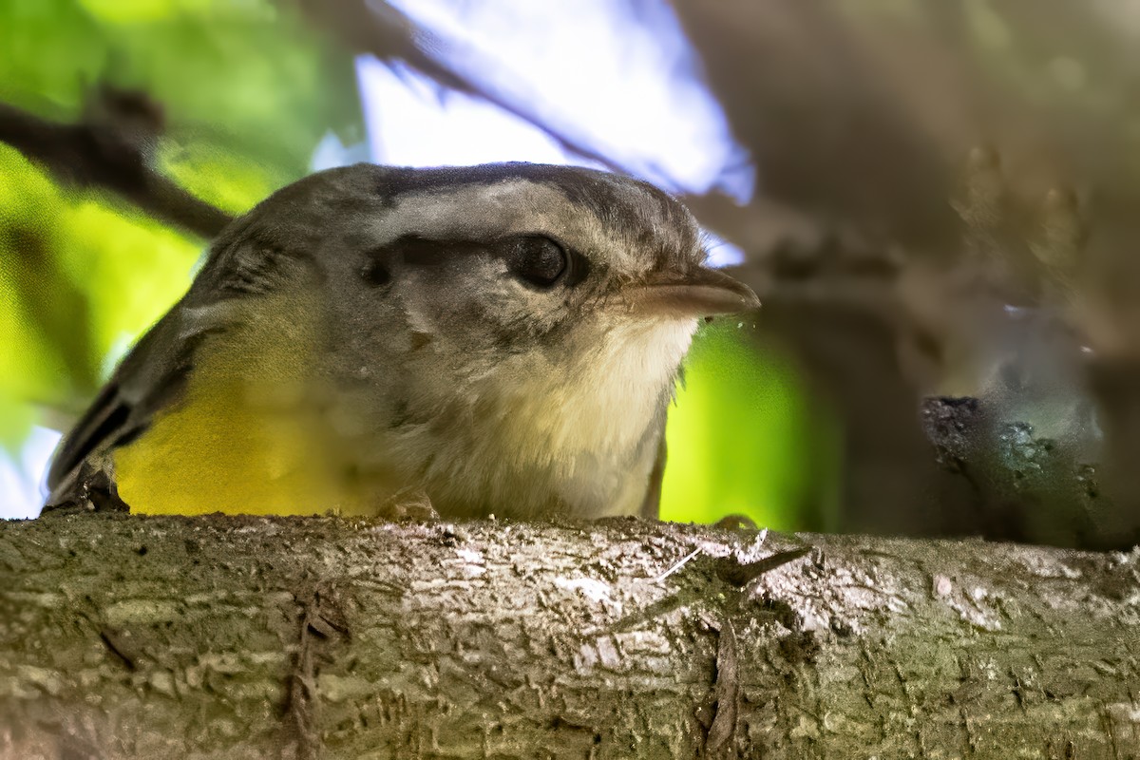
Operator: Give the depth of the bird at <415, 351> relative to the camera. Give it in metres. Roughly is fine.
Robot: Approximately 0.13 m.
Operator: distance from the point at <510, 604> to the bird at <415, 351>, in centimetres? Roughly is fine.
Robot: They're about 3 cm apart.
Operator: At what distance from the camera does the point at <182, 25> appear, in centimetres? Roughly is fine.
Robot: Estimated at 13 cm.
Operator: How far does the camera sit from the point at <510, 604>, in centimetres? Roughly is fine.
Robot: Approximately 11 cm.
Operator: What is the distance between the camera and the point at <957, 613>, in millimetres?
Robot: Estimated at 119 mm.
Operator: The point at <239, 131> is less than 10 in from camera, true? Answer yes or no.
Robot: Yes.
